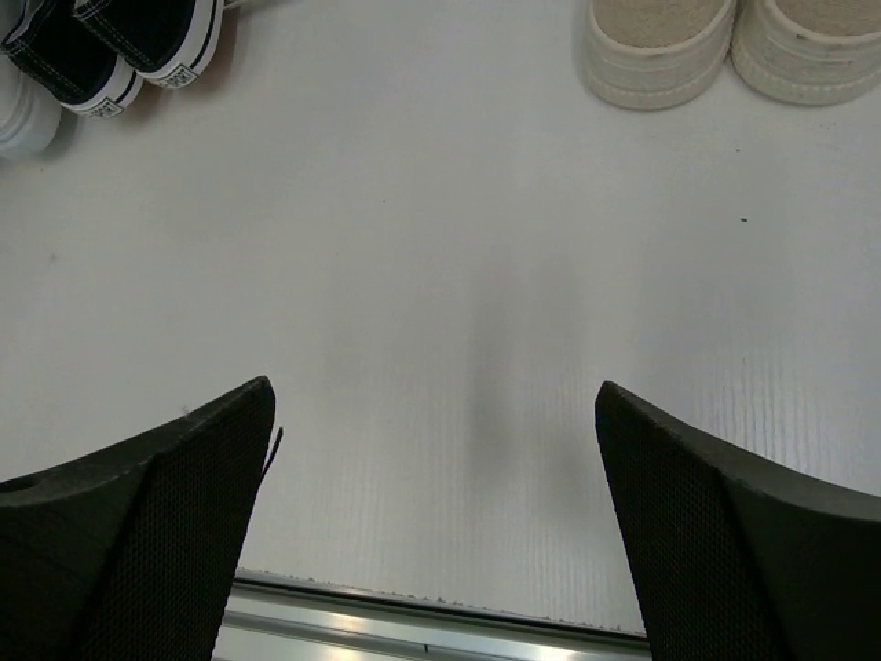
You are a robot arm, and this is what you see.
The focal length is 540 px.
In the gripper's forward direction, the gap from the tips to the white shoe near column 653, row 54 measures 8 in.
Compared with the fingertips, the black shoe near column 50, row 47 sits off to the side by 10 in left.
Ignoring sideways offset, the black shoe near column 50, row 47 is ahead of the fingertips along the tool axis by 11 in.
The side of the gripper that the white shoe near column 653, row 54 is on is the right.
